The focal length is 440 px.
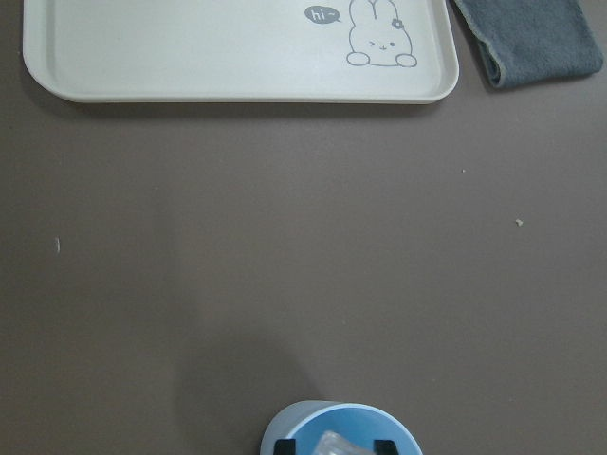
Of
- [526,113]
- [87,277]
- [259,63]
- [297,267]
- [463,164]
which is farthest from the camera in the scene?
[526,113]

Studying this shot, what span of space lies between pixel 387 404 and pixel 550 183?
0.224m

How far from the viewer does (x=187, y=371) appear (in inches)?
10.39

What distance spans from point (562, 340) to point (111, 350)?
0.316m

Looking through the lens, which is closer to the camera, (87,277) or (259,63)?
(87,277)

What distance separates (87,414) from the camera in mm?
247

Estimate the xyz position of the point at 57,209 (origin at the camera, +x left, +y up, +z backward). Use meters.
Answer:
(0.149, 0.013, -0.267)

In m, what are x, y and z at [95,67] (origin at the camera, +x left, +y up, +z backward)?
(0.137, 0.107, -0.290)

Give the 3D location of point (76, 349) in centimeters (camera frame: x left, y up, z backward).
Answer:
(13.0, -6.8, -25.3)

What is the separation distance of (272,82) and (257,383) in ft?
0.676

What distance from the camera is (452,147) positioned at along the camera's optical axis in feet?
1.133

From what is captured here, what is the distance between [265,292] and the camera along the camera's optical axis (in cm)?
28.5

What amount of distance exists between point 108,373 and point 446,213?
9.88 inches

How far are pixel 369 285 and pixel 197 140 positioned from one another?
0.153 metres

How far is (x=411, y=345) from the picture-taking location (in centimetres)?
30.1

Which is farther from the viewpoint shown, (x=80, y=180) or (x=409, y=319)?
(x=409, y=319)

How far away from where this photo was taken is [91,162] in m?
0.277

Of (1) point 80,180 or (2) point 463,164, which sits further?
(2) point 463,164

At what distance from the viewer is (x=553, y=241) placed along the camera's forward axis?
1.144 ft

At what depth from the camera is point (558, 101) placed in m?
0.382

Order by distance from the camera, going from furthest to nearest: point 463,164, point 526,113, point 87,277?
point 526,113 → point 463,164 → point 87,277

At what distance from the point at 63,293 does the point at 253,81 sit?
0.613ft

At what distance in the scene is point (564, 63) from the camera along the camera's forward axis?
376 mm
